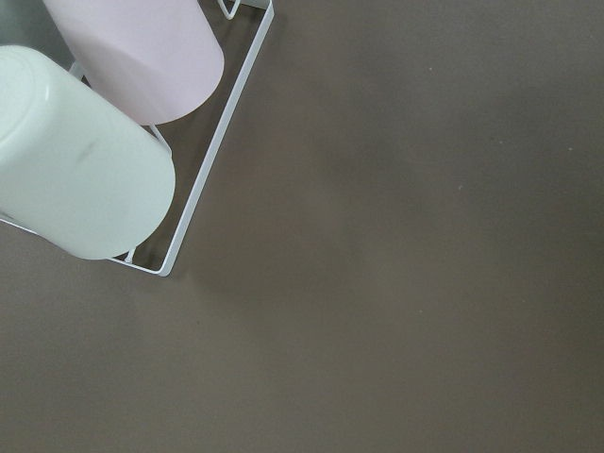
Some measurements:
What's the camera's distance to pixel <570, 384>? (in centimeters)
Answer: 27.6
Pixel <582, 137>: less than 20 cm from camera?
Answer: nope
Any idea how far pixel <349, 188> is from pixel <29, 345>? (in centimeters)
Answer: 25.0
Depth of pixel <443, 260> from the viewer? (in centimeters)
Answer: 30.0
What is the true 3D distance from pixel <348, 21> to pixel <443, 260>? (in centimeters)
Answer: 20.4
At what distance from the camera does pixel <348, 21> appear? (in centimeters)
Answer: 35.1
